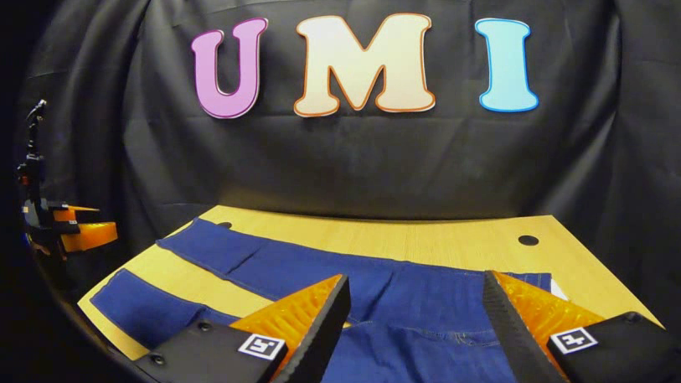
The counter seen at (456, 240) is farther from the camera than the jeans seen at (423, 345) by 26 centimeters.
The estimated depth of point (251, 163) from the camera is 71 centimeters.
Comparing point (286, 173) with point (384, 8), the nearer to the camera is point (384, 8).
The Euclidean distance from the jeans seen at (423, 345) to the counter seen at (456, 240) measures 33 centimeters.
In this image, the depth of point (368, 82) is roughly 57 centimeters.
